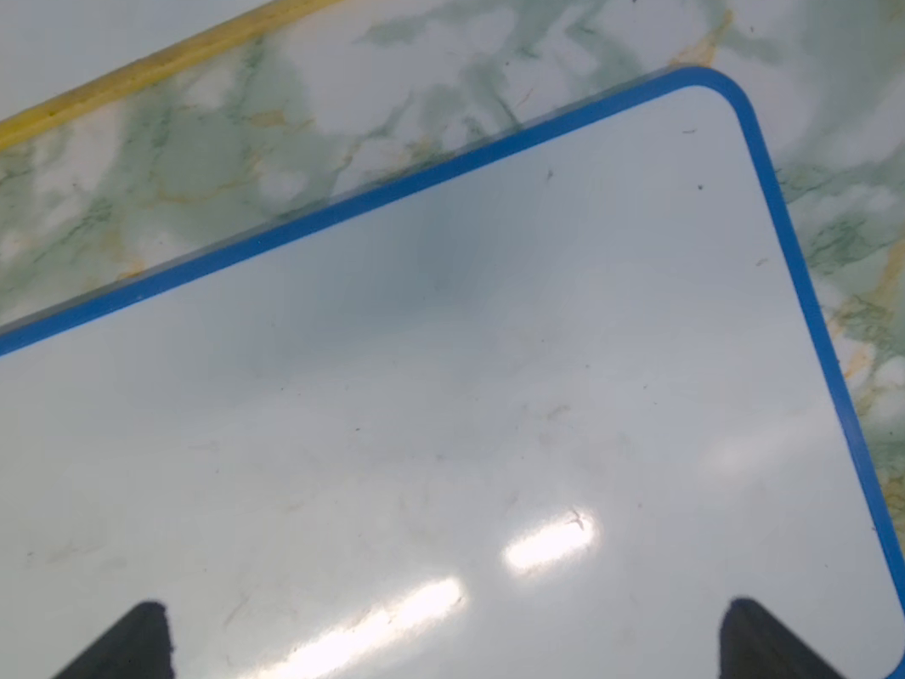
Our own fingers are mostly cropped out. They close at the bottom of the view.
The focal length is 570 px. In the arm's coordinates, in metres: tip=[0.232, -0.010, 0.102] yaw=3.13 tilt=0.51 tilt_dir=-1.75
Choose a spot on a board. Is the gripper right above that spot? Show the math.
Board: at (446, 438)
Where the gripper would land: (399, 487)
Error right in the image ≈ 0.016 m
Error up in the image ≈ 0.014 m
Image right, in the arm's axes = (cos(yaw), sin(yaw)) = (cos(3.13), sin(3.13)) = (-1.000, 0.012)
Image up, in the arm's axes = (-sin(yaw), cos(yaw)) = (-0.012, -1.000)
Move = error right × image right + error up × image up = 0.016 × (-1.000, 0.012) + 0.014 × (-0.012, -1.000) = (-0.016, -0.014) m
New position = tip + move = (0.232, -0.010) + (-0.016, -0.014) = (0.216, -0.024) m
Length of the move = √((-0.016)² + (-0.014)²) = 0.021 m
Lined up (within 0.02 m)? 0.021 ≥ 0.02, so no
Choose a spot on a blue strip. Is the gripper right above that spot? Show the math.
Blue strip: at (690, 77)
Where the gripper would land: (399, 487)
Error right in the image ≈ 0.099 m
Error up in the image ≈ 0.130 m
Image right, in the arm's axes = (cos(yaw), sin(yaw)) = (cos(3.13), sin(3.13)) = (-1.000, 0.012)
Image up, in the arm's axes = (-sin(yaw), cos(yaw)) = (-0.012, -1.000)
Move = error right × image right + error up × image up = 0.099 × (-1.000, 0.012) + 0.130 × (-0.012, -1.000) = (-0.101, -0.129) m
New position = tip + move = (0.232, -0.010) + (-0.101, -0.129) = (0.131, -0.139) m
Length of the move = √((-0.101)² + (-0.129)²) = 0.164 m
Lined up (within 0.02 m)? 0.164 ≥ 0.02, so no
